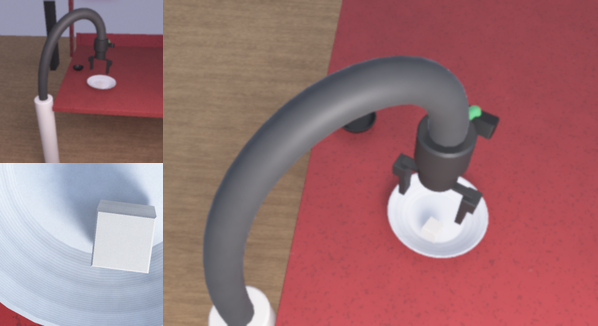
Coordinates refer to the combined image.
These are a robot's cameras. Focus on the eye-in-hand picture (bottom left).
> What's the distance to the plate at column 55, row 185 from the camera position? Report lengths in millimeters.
The camera is 231 mm from the plate at column 55, row 185.
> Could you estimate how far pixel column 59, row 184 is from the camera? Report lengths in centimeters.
23.0 cm or so.
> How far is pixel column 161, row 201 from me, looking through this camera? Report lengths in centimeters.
22.6 cm.
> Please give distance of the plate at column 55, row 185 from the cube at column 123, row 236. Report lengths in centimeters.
Just about 5.0 cm.
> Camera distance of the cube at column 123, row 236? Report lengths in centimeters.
20.4 cm, roughly.
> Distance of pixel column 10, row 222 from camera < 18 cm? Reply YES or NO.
NO
